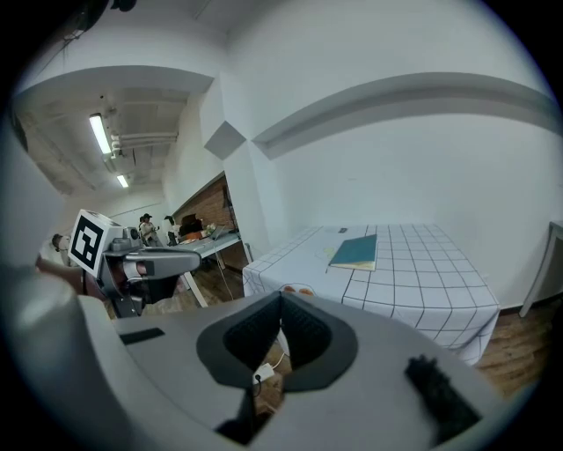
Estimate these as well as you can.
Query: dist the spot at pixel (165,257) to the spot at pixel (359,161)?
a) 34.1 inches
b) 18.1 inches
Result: a
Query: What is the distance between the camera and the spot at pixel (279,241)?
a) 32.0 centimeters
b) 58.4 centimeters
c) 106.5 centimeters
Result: c
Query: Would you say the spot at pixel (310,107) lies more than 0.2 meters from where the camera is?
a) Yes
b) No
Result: a
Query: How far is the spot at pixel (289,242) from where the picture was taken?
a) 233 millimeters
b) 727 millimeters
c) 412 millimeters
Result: b
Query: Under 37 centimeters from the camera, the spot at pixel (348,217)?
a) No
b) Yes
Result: a
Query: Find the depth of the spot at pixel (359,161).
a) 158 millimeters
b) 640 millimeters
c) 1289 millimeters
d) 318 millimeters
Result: b
